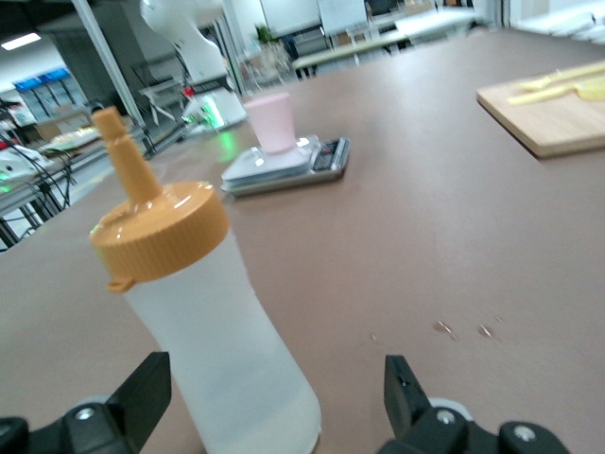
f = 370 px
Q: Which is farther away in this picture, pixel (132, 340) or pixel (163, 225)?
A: pixel (132, 340)
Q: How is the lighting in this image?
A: Bright, slightly washed out
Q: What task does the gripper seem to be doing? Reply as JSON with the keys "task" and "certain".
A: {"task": "reaching for or handling a squeeze bottle", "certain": false}
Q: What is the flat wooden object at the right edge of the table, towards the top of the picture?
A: A cutting board
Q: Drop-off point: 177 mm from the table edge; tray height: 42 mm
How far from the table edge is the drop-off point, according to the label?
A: 177 mm
